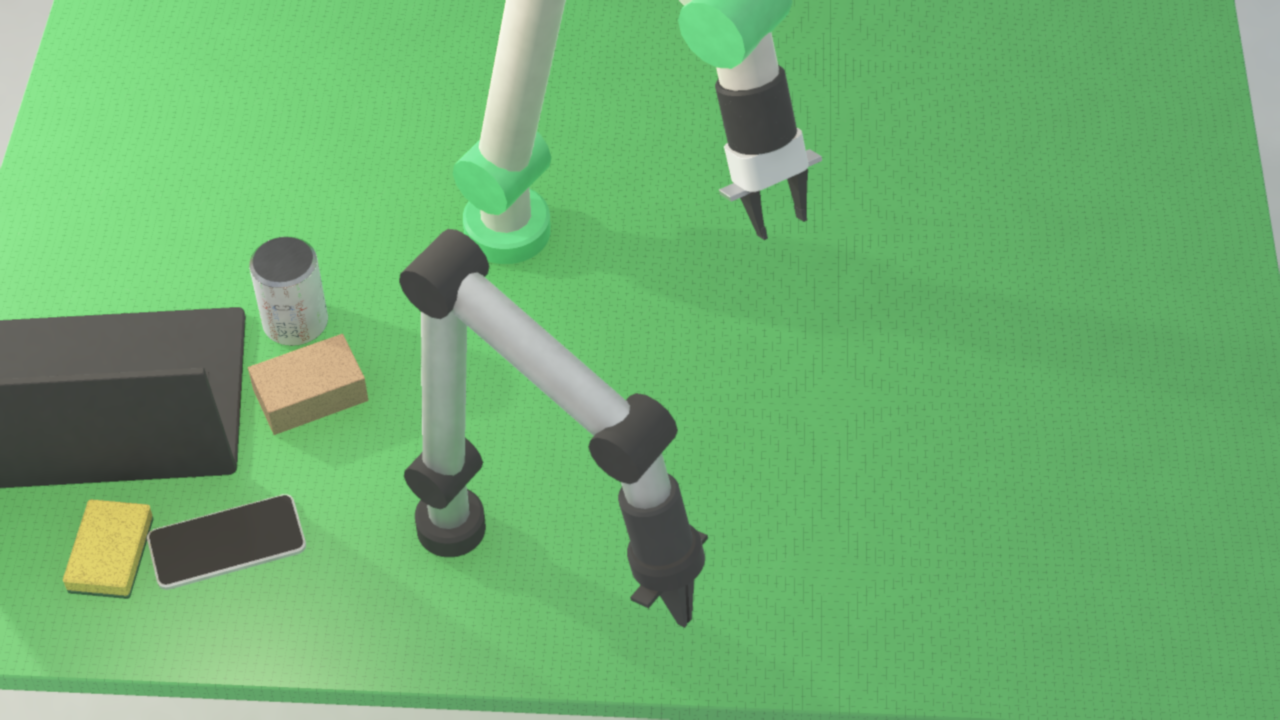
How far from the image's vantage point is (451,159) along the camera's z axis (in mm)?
2648

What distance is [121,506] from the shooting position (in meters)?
2.309

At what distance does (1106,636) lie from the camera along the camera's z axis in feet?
7.329

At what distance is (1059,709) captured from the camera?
2.183m

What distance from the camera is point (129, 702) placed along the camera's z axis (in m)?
3.207

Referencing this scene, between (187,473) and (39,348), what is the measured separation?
253mm

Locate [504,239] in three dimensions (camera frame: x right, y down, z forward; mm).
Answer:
(-155, -138, 2522)

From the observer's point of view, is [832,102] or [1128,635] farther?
[832,102]

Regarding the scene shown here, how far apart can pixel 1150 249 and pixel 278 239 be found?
100.0 cm

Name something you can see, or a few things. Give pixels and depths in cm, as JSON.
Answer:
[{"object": "box", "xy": [308, 384], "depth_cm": 238.5}, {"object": "can", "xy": [289, 290], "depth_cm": 239.3}]

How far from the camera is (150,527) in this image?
91.29 inches

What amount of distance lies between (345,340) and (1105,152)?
942 mm

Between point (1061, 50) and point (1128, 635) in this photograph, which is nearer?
point (1128, 635)

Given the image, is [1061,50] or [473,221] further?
[1061,50]

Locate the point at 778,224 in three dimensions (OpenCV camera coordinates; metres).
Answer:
(0.163, -0.159, 2.581)

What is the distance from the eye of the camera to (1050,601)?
2.260 m

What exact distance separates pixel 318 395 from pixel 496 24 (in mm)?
644

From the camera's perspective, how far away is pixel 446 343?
201.1 cm
